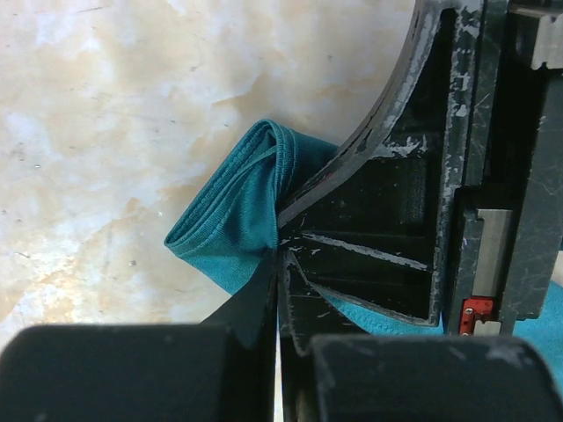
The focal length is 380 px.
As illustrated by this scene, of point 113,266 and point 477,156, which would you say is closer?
point 477,156

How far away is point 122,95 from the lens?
0.163m

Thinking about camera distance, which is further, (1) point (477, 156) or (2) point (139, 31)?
(2) point (139, 31)

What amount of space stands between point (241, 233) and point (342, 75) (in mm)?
89

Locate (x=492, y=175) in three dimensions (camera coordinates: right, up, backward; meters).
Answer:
(0.058, 0.010, -0.104)

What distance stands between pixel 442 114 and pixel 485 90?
0.044 feet

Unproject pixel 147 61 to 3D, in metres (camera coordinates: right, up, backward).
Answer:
(-0.058, 0.065, -0.164)

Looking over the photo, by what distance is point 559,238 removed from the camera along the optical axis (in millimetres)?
92

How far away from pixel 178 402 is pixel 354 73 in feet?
0.572

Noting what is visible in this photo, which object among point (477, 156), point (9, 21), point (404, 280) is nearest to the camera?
point (477, 156)

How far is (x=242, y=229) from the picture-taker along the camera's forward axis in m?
0.151

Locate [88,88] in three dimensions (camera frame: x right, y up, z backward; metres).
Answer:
(-0.082, 0.052, -0.160)

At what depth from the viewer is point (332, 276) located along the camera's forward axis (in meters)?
0.144

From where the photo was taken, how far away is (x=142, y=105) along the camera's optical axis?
164mm

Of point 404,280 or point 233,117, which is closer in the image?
point 404,280

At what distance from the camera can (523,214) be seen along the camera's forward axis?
9.1cm

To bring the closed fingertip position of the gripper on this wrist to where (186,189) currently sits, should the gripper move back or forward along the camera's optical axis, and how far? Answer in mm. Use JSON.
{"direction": "forward", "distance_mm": 20}

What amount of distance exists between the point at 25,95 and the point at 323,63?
0.425 feet

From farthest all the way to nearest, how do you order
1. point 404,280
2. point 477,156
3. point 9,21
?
point 9,21 > point 404,280 > point 477,156

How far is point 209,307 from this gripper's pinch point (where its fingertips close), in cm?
4.8

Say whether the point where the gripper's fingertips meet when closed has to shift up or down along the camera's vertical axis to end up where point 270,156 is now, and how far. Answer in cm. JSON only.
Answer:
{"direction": "up", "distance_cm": 4.1}

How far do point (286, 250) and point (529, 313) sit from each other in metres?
0.080

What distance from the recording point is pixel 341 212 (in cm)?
13.3

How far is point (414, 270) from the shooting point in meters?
0.130

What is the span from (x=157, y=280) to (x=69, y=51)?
104mm

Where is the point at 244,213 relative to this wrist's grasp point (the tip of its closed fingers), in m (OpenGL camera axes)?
(-0.014, 0.018, -0.001)

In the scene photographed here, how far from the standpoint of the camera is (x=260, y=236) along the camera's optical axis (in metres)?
0.150
